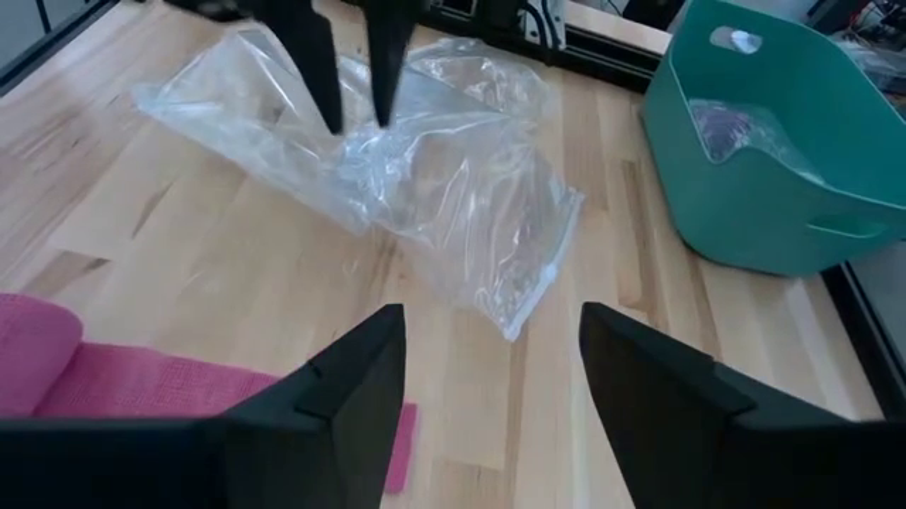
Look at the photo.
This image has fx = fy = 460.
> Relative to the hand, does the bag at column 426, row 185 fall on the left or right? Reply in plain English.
Confirmed: left.
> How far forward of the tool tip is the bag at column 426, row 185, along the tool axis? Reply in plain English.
Something like 0.291 m.
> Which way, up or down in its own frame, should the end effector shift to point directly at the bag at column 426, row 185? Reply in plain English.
Move down.
